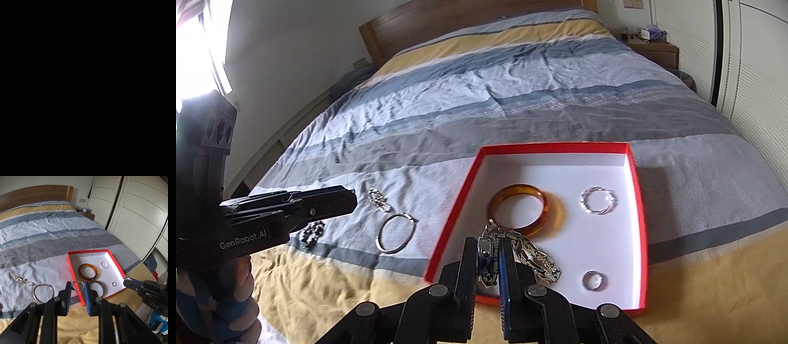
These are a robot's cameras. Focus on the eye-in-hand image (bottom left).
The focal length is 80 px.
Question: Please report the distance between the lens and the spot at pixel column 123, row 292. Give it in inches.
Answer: Approximately 11.0 in.

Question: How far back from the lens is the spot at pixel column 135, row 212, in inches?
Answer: Close to 33.5 in.

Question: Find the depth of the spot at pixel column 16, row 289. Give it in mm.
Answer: Approximately 182 mm.

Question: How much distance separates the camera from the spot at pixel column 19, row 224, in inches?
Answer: Roughly 19.8 in from the viewpoint.

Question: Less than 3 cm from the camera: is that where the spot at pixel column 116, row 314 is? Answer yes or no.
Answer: no

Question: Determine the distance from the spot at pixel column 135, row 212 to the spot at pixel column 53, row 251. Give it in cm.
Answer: About 126.6 cm apart.

